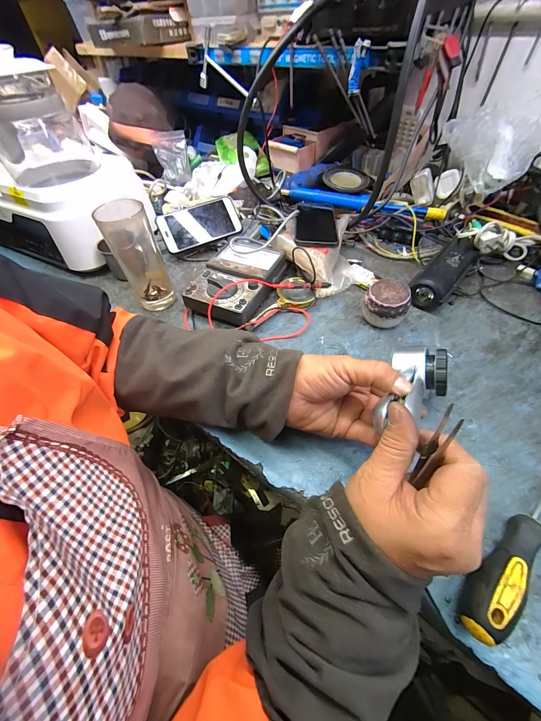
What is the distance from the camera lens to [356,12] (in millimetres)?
406

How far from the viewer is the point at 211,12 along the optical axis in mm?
591

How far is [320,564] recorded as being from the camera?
0.647ft

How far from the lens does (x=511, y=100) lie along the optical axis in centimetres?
54.2

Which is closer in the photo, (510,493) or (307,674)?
(307,674)

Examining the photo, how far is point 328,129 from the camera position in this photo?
648 millimetres

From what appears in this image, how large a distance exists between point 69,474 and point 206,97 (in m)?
1.030

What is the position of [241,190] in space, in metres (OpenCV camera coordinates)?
(-0.071, -0.423, 0.678)

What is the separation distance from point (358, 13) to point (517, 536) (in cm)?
69.5

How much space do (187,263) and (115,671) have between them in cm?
54.8

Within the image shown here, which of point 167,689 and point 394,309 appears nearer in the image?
point 167,689

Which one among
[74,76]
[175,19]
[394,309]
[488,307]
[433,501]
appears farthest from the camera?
[74,76]

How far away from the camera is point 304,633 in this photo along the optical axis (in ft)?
0.609

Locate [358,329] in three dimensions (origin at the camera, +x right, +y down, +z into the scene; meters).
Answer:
(0.135, -0.047, 0.422)

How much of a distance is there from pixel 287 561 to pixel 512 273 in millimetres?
596

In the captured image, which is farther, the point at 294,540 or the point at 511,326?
the point at 511,326

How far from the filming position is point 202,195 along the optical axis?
2.185ft

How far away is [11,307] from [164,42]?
0.875 metres

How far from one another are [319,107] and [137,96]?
0.472 meters

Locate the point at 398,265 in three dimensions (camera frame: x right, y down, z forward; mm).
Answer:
(245, -182, 522)

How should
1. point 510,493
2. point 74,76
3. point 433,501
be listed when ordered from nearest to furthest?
point 433,501
point 510,493
point 74,76

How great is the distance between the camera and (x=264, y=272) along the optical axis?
444mm

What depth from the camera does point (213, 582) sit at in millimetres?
313
